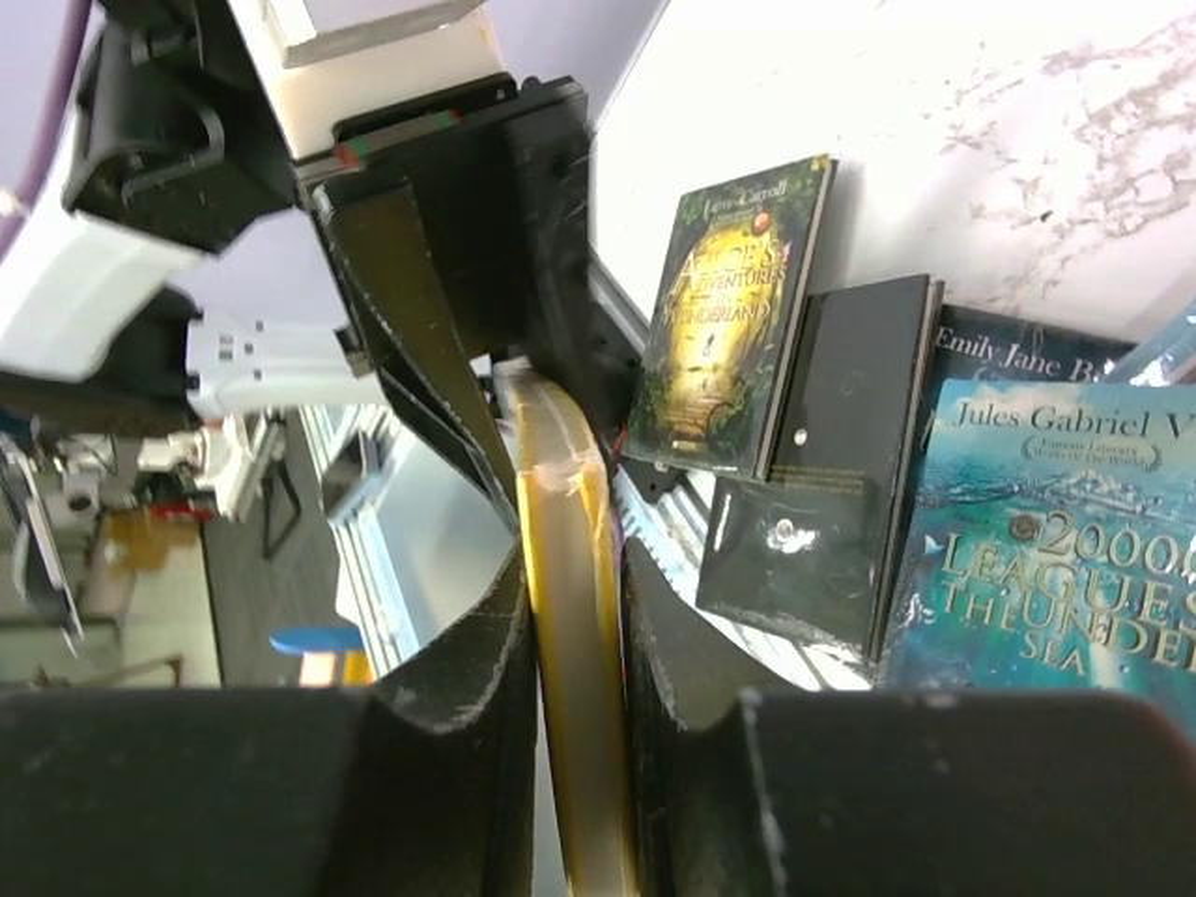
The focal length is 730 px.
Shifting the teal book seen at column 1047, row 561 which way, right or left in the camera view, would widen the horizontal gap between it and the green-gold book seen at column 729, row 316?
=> right
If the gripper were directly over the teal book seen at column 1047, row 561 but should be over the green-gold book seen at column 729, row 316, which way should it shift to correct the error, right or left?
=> left
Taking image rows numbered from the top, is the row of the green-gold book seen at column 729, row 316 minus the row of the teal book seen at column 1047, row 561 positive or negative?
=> negative
